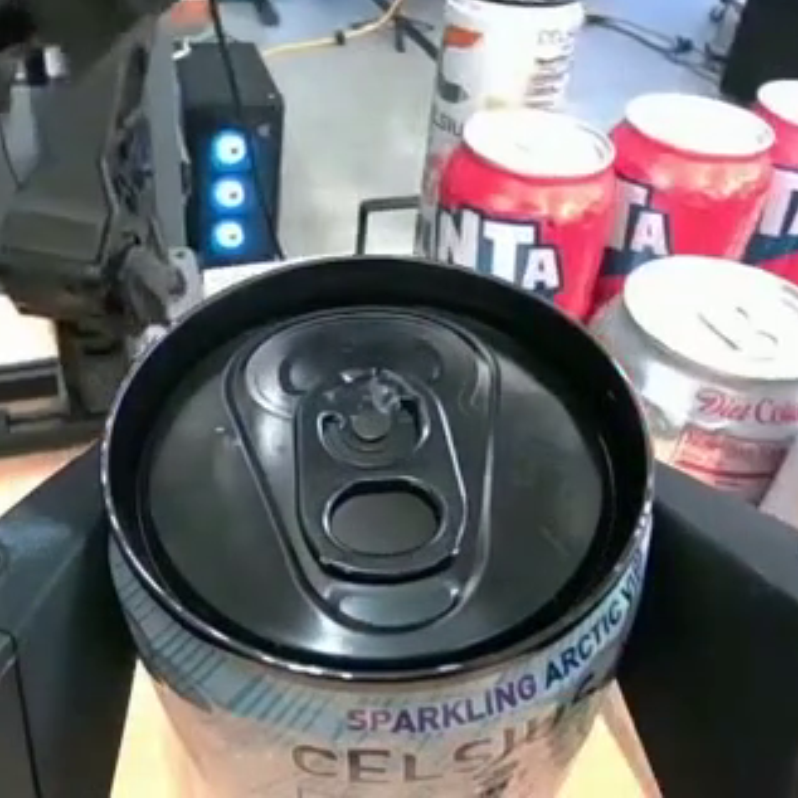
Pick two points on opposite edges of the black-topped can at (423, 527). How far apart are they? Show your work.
Real size ≈ 4.9 cm
Endpoints: (114, 527), (648, 527)
Apparent size = 648 - 114 = 534 px
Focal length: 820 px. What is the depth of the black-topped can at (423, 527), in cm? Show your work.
Distance = focal length · real size / apparent size = 820 · 4.9 / 534 = 7.5 cm
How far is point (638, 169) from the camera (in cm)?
30.8
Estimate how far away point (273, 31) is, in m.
3.576
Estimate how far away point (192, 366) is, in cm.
9.2
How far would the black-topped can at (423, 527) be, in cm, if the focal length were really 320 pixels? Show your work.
Distance = focal length · real size / apparent size = 320 · 4.9 / 534 = 2.9 cm
